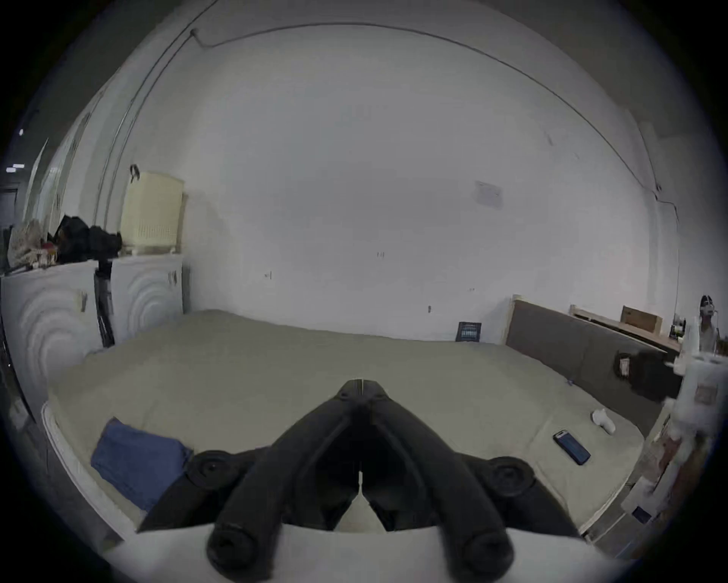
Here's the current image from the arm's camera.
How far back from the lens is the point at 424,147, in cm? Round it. 112
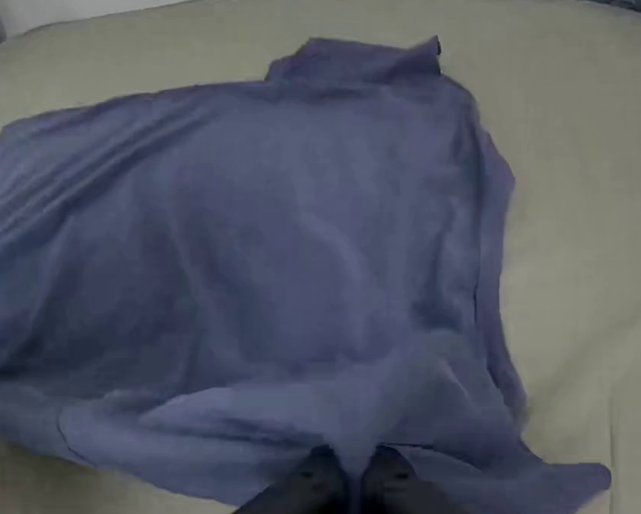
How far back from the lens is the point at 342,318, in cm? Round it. 26
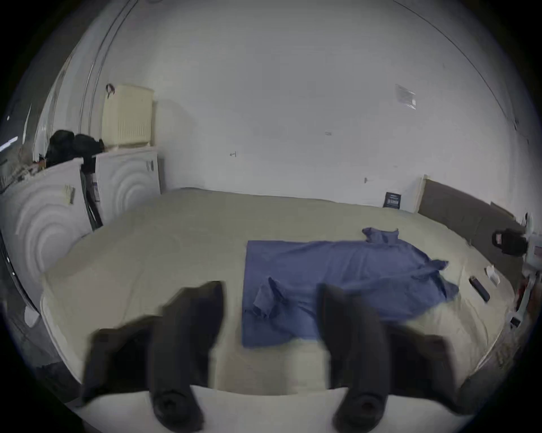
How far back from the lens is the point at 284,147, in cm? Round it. 102
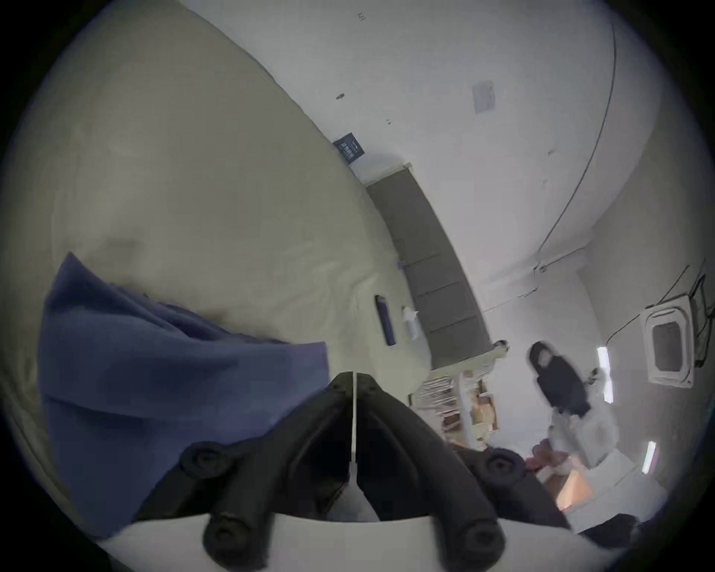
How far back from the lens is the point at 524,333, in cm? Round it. 382
